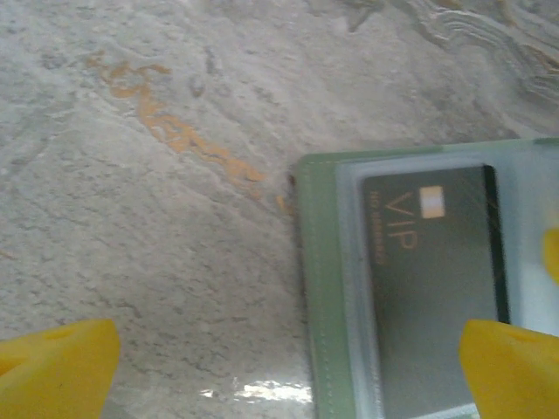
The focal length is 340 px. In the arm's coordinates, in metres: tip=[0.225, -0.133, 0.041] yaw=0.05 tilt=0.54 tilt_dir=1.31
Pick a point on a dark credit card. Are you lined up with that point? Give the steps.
Dark credit card: pixel (432, 279)
Where the gripper would land: (273, 314)
Error right in the picture ≈ 0.056 m
Error up in the picture ≈ 0.012 m
Picture right, in the arm's axes = (cos(yaw), sin(yaw)) = (cos(0.05), sin(0.05)) = (0.999, 0.050)
Picture up, in the arm's axes = (-sin(yaw), cos(yaw)) = (-0.050, 0.999)
Move = error right * picture right + error up * picture up = 0.056 * (0.999, 0.050) + 0.012 * (-0.050, 0.999) = (0.055, 0.015) m
New position = tip + move = (0.225, -0.133) + (0.055, 0.015) = (0.280, -0.118) m
Distance to move = sqrt(0.055^2 + 0.015^2) = 0.057 m
Lined up (within 0.02 m)? 0.057 >= 0.02, so no
